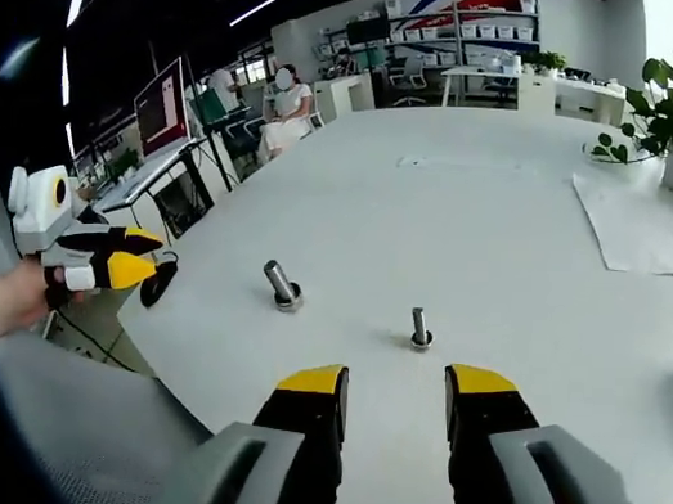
**Does the camera see the seated person at (283,109) at a greater distance than the stud at (281,284)?**
Yes.

**Does the bolt at (420,327) appear deeper in the image than pixel (390,70)?**
No.

**Estimate the camera's range to pixel (380,453). No need to be exact.**
Approx. 18 centimetres.

**Pixel (193,355) is further than pixel (366,400) by how much? No need to be exact.**
Approx. 9 centimetres.

**Estimate the camera's range to pixel (478,286). No need to be exact.**
Approx. 28 centimetres.

**What's the distance to pixel (591,189) from the camera position? No need to be exact.**
Approx. 33 centimetres.

**What's the straight distance from the seated person at (283,109) over to the stud at (281,284)? No need to be exact.**
Approx. 270 centimetres.

**Pixel (260,305) is how far from the camera? No need to be exact.**
Approx. 35 centimetres.

